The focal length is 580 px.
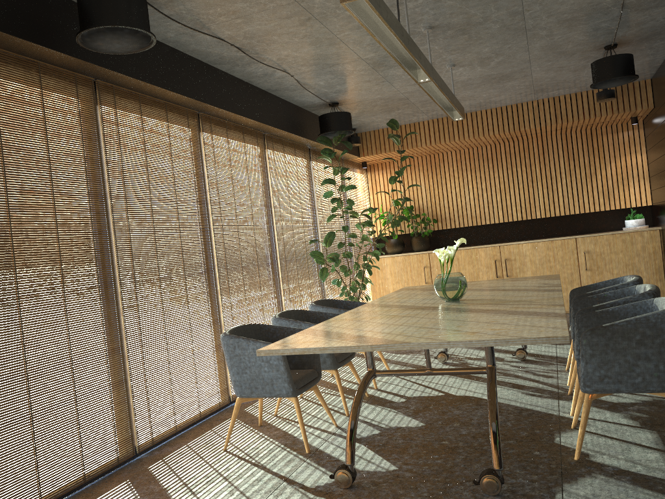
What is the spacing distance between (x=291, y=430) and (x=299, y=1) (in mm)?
3540

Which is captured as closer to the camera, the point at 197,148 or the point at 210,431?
the point at 210,431

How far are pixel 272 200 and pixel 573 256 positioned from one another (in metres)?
5.27

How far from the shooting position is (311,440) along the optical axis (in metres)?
4.61

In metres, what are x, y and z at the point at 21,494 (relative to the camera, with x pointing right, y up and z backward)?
(-1.97, -1.55, -3.64)

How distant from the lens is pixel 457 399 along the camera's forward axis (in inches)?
209

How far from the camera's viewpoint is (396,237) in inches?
425

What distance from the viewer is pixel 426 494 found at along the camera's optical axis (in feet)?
11.1

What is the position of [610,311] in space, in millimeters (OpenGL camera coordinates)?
(1972, -440, -4090)

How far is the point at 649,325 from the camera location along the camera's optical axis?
3475 mm

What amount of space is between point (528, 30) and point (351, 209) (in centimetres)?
338

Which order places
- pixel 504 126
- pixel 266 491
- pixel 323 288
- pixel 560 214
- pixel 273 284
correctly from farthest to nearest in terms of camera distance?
pixel 560 214 → pixel 504 126 → pixel 323 288 → pixel 273 284 → pixel 266 491

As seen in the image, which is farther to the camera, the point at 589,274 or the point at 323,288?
the point at 589,274

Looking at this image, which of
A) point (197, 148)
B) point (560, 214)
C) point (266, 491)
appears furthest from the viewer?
point (560, 214)

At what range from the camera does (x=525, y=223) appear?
34.6 ft

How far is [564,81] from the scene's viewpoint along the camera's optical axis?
815 centimetres

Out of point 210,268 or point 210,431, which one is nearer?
point 210,431

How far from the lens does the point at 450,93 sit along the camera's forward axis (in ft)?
19.6

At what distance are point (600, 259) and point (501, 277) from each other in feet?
5.19

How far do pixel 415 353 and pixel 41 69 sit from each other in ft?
17.8

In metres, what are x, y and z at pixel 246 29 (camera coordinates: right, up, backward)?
(-0.75, 1.92, -5.04)

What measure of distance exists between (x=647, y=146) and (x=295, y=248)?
20.3 feet

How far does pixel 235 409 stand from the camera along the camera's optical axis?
4.63m
